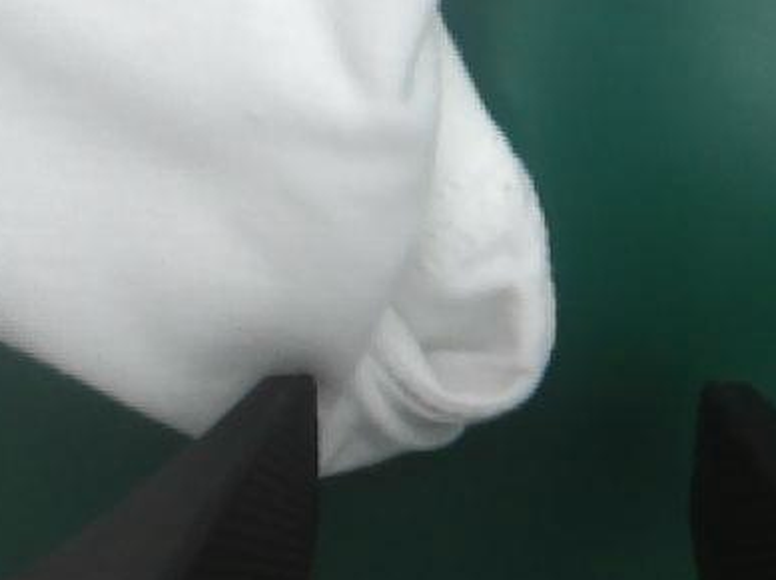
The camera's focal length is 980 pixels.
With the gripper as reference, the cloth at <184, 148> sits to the left.
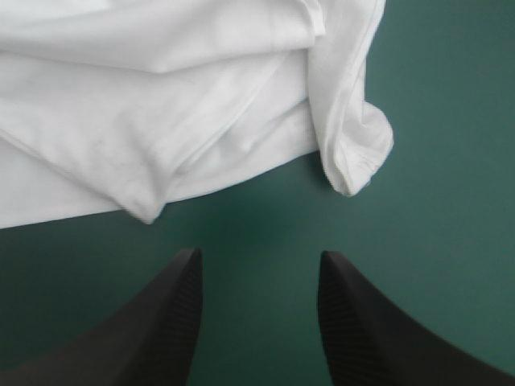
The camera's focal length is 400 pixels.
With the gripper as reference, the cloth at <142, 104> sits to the left.
